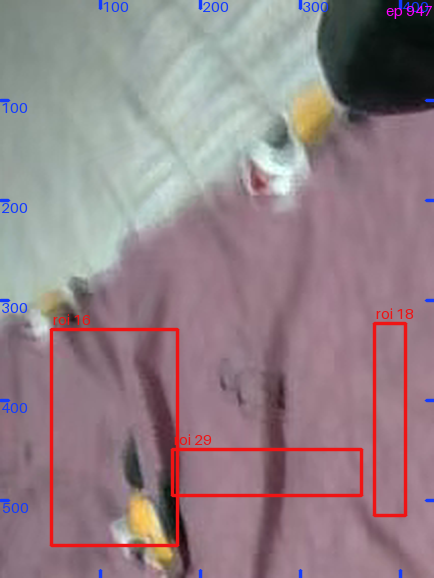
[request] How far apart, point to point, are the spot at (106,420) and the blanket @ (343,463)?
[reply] about 33.8 centimeters
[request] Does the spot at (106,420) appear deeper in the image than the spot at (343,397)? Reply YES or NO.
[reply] YES
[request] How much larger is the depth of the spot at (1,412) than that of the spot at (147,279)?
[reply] about 33.7 centimeters
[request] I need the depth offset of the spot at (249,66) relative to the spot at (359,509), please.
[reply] about 21.6 centimeters
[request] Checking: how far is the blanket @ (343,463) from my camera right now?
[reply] about 43.2 centimeters
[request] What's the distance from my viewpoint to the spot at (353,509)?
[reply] about 41.7 centimeters
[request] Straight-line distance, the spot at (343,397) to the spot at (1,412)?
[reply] about 65.4 centimeters
